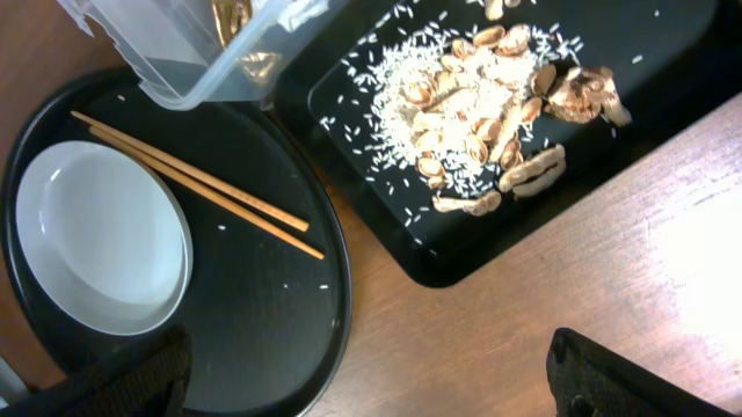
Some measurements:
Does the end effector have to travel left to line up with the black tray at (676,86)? no
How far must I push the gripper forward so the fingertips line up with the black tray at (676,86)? ~178 mm
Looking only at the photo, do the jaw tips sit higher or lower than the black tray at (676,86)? lower
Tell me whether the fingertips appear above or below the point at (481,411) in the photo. above
